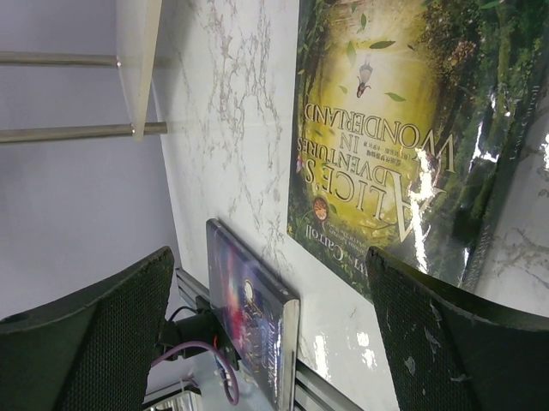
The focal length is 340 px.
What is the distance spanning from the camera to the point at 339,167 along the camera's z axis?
0.689 ft

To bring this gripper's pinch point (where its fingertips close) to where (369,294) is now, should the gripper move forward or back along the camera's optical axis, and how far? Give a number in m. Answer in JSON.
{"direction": "forward", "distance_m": 0.057}

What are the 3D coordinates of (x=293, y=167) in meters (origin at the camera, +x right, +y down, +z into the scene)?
(0.016, -0.030, 0.256)

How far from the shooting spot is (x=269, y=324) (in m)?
0.335

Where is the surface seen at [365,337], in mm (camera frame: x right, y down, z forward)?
(67, 94, 239)

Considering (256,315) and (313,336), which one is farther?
(256,315)

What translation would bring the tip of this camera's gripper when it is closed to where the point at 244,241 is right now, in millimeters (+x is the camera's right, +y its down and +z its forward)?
(-32, 22, 261)

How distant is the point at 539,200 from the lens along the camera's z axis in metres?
0.131

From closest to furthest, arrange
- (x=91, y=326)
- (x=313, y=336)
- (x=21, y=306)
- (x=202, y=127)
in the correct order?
(x=91, y=326) → (x=313, y=336) → (x=202, y=127) → (x=21, y=306)

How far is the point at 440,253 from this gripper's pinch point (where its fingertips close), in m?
0.081

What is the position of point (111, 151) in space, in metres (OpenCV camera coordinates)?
(-0.376, -0.130, 0.780)

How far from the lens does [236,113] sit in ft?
1.215

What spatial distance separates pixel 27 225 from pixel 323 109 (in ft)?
2.452

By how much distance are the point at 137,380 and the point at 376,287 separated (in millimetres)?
91

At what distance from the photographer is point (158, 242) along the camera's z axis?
2.734 ft

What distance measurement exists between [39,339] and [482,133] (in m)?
0.154

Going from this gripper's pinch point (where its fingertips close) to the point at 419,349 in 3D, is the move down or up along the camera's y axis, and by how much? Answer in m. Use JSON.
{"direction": "down", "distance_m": 0.020}

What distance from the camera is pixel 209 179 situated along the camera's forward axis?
19.39 inches

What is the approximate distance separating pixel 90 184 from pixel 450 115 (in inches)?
31.11

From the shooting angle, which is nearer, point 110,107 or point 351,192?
point 351,192

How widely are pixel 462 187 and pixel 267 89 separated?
0.207m

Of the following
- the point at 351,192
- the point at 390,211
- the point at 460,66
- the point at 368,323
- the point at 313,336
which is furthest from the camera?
the point at 313,336

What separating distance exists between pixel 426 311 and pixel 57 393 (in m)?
0.089

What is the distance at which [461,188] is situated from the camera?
0.466 ft

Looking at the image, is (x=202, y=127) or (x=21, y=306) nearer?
(x=202, y=127)

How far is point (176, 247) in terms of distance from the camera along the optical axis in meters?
0.856

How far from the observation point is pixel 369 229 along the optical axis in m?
0.196
